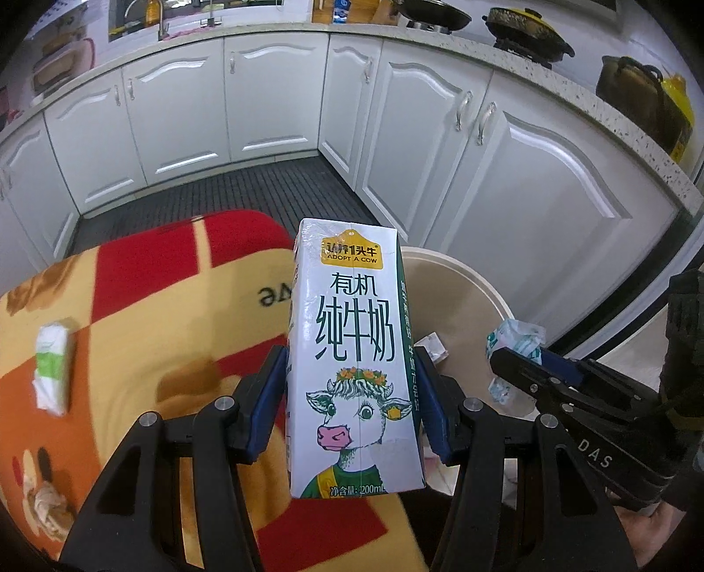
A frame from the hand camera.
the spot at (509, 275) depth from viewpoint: 53 centimetres
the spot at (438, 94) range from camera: 52 centimetres
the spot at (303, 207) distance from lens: 108 centimetres
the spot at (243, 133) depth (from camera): 107 centimetres
